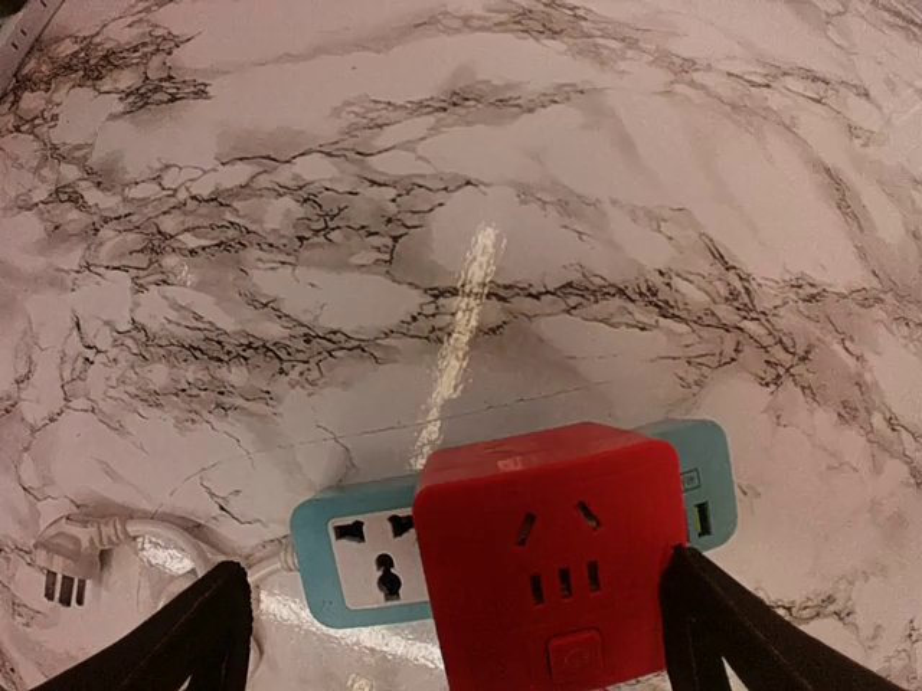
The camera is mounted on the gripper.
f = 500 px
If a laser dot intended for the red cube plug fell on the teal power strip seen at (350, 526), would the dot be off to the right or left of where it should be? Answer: Left
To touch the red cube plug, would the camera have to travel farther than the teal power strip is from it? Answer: No
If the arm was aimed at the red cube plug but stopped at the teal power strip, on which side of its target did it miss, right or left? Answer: Left
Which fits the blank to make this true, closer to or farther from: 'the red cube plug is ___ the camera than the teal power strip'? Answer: Closer to
